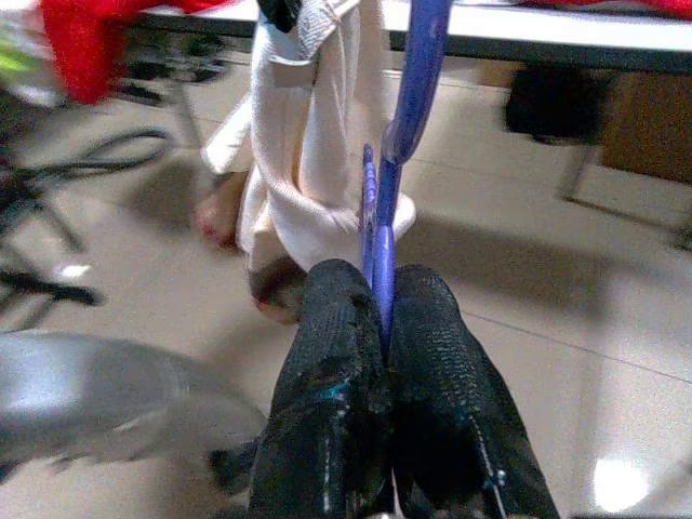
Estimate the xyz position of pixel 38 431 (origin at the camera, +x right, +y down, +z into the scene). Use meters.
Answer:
(-0.214, 0.120, 0.304)

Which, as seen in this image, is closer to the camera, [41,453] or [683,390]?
[41,453]

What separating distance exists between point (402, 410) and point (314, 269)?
0.122ft

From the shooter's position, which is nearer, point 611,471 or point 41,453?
point 41,453

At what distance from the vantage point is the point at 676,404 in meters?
0.827

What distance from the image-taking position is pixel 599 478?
0.759 m

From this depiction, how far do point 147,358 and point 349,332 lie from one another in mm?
394

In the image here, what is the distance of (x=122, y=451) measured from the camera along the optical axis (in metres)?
0.372

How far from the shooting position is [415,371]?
0.206 feet

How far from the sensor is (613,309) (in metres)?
0.979

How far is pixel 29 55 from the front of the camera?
66.6 centimetres

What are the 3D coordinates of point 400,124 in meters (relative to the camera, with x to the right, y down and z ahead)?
(0.009, -0.022, 0.070)

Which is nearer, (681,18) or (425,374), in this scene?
(425,374)

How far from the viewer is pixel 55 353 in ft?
1.099

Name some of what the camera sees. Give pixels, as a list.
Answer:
- blue wire (416, 77)
- white shirt (309, 161)

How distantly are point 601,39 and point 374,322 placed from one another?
40.8 cm

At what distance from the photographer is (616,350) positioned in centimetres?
91.1

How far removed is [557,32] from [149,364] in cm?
47.4
